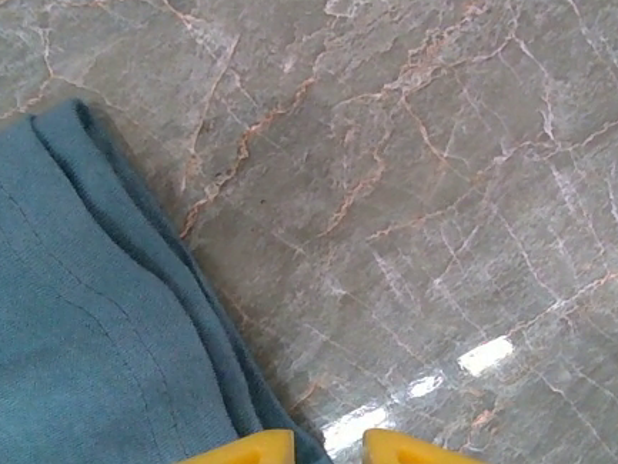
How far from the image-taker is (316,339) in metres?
0.134

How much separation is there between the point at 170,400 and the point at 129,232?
4.1 cm

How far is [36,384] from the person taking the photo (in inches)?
5.13

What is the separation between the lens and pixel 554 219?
13.4 centimetres

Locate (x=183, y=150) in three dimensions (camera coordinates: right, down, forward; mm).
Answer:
(-28, -18, 125)

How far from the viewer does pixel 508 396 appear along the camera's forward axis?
14.0cm

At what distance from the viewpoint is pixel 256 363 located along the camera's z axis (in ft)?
0.438

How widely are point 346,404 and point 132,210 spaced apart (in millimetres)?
69

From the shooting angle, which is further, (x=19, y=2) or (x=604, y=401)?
(x=604, y=401)

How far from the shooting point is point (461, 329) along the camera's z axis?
13.6cm

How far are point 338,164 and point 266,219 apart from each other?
2.1 centimetres

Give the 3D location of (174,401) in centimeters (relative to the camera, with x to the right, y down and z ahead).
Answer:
(-3.2, 4.1, 13.3)

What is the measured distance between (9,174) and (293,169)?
62mm

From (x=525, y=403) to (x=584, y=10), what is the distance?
9.7 centimetres

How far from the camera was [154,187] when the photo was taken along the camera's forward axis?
126 mm

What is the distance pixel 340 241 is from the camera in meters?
0.131

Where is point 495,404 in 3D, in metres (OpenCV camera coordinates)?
(0.048, 0.044, 0.140)

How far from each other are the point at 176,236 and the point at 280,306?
2.9cm

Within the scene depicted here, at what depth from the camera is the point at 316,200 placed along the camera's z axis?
0.129m
